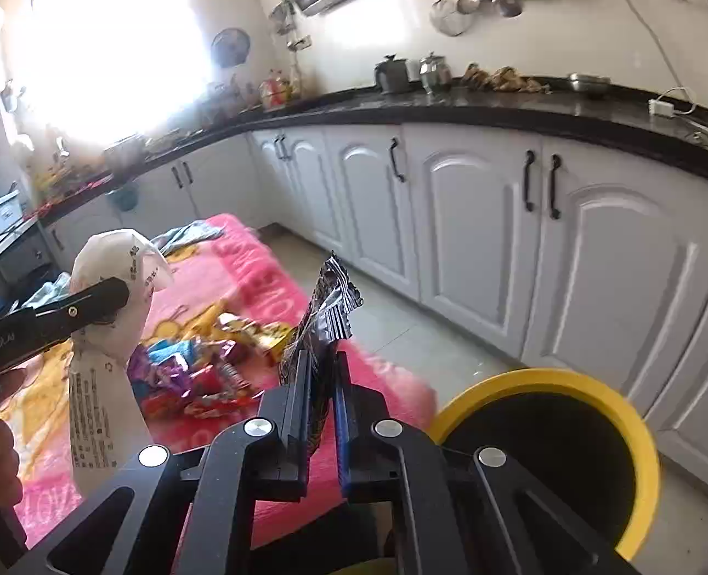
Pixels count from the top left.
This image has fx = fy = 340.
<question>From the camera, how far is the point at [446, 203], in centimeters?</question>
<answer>Around 80.8 centimetres</answer>
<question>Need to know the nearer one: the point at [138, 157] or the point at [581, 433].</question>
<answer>The point at [581, 433]</answer>
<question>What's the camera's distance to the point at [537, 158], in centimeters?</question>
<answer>Around 53.7 centimetres</answer>
